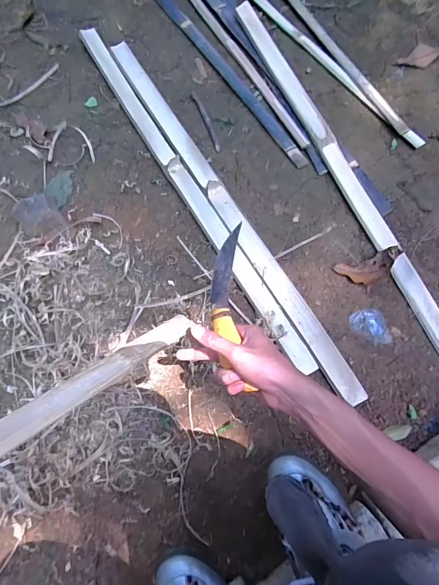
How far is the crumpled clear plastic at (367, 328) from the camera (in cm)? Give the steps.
Endpoints: (349, 326), (387, 326)
Real size ≈ 7.1 cm
Size in the image = 387 - 349 = 38 px
Focal length ≈ 370 px
Distance from the camera = focal length * real size / size in the image = 370 * 7.1 / 38 = 69.1 cm
